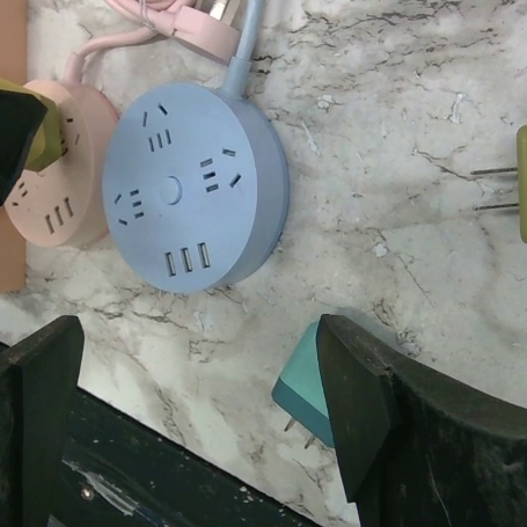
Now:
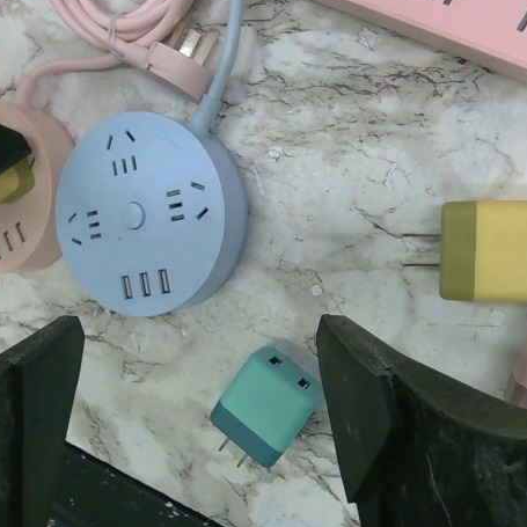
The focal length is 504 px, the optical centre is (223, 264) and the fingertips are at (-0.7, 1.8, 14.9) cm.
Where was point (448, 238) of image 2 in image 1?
out of view
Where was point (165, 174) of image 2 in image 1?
[197, 144]
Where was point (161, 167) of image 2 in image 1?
[194, 137]
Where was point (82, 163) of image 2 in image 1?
[122, 143]
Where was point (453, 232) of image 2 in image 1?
out of view
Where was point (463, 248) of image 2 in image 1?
out of view
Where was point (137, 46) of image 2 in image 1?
[166, 14]
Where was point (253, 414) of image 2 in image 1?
[314, 389]
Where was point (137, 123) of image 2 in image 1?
[168, 95]
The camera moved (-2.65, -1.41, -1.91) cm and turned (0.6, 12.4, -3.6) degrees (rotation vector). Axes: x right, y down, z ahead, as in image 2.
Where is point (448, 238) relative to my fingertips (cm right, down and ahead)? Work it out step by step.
Match in image 1: out of view, so can't triangulate
Estimated depth ≈ 20.4 cm
Right of the camera = (x - centre x) * depth / focal length = (448 - 223) * 20.4 / 504 = 9.1 cm
Down from the camera = (y - centre y) * depth / focal length = (238 - 264) * 20.4 / 504 = -1.1 cm
Offset = (right, down, depth) - fingertips = (9.1, -1.1, 20.4) - (-0.7, 1.8, 14.9) = (9.8, -2.9, 5.5) cm
Between the fingers? no
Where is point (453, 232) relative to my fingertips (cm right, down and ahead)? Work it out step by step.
Match in image 1: out of view, so can't triangulate
Estimated depth ≈ 20.2 cm
Right of the camera = (x - centre x) * depth / focal length = (453 - 223) * 20.2 / 504 = 9.2 cm
Down from the camera = (y - centre y) * depth / focal length = (232 - 264) * 20.2 / 504 = -1.3 cm
Offset = (right, down, depth) - fingertips = (9.2, -1.3, 20.2) - (-0.7, 1.8, 14.9) = (9.9, -3.1, 5.3) cm
Between the fingers? no
